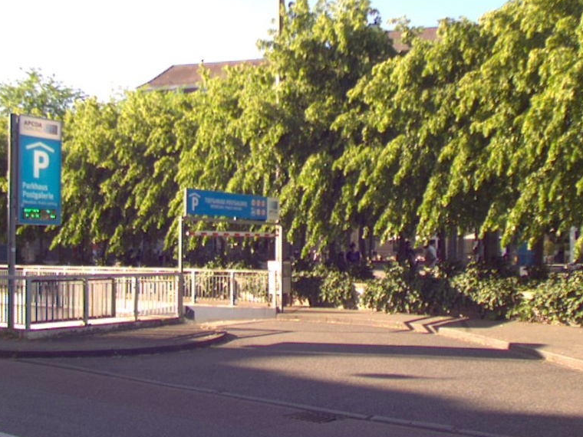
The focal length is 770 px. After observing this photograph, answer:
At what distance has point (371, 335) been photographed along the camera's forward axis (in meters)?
15.1

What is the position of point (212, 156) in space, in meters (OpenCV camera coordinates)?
(-2.44, -1.86, 23.50)

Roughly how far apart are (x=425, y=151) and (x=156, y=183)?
11727 mm

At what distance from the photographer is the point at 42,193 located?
1413 centimetres

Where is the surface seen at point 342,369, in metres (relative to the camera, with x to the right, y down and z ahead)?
(0.69, 2.05, 10.80)

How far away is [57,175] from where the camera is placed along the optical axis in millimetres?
14430

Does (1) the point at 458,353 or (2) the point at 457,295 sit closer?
(1) the point at 458,353

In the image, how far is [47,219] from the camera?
1422cm

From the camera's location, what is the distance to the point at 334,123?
19382mm

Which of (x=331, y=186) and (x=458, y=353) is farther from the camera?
(x=331, y=186)

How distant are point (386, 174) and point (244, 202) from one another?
334 cm

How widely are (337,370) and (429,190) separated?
6996 mm

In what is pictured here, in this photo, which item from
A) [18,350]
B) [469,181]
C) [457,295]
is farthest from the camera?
[457,295]

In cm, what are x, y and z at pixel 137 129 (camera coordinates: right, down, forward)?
(-577, -324, 2823)

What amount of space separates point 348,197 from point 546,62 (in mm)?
5536

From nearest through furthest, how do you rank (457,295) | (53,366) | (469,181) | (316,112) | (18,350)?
(53,366)
(18,350)
(469,181)
(457,295)
(316,112)

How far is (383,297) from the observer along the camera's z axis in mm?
18605

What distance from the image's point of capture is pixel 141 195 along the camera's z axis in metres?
26.4

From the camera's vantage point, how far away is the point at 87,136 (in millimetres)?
28150

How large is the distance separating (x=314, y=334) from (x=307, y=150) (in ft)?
19.5

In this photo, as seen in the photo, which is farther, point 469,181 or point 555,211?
point 469,181

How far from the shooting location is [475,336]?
14.0 meters

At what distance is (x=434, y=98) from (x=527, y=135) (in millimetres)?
2367
